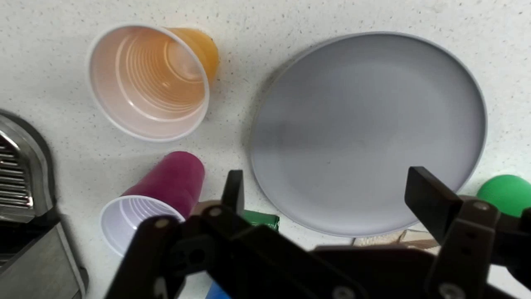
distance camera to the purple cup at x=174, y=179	32 cm
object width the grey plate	27 cm
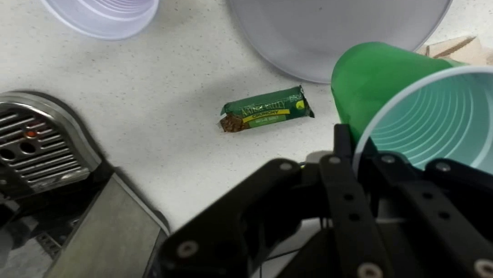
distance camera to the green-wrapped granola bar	46 cm
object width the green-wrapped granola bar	4 cm
